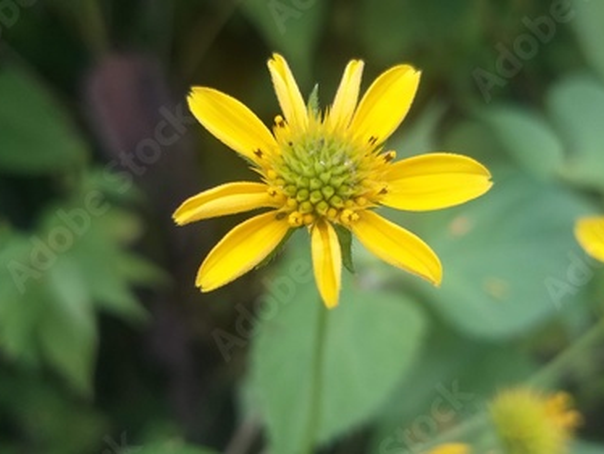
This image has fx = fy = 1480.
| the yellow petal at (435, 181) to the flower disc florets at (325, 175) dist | 0.6 inches |
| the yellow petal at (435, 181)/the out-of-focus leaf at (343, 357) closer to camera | the yellow petal |
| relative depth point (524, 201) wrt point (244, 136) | 3.5 inches |
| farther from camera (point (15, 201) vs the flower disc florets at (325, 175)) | point (15, 201) |
